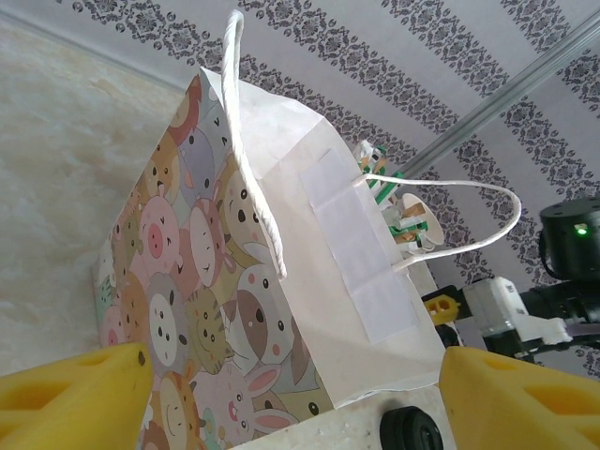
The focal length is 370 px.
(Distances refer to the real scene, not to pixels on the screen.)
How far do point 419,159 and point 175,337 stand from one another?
0.927m

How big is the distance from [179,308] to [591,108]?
2.974 feet

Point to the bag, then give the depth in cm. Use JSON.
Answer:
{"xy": [309, 281], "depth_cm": 30.1}

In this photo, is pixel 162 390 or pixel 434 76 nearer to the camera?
pixel 162 390

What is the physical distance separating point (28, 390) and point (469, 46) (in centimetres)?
90.0

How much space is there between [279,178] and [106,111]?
1.104ft

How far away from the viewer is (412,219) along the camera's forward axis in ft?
1.423

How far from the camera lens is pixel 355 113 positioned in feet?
2.777

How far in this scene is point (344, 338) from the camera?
0.278m

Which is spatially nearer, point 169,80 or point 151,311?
point 151,311

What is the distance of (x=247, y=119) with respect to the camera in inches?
11.24

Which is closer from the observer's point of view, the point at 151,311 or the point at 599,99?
the point at 151,311

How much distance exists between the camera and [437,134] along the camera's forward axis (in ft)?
3.179

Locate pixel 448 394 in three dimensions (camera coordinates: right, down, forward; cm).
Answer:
(3.8, 4.1, 9.0)

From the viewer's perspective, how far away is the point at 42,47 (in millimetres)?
510

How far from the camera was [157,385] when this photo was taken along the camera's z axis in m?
0.260

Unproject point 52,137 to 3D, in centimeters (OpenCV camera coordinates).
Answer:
(-29.3, -11.0, 44.3)

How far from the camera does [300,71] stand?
71.8cm
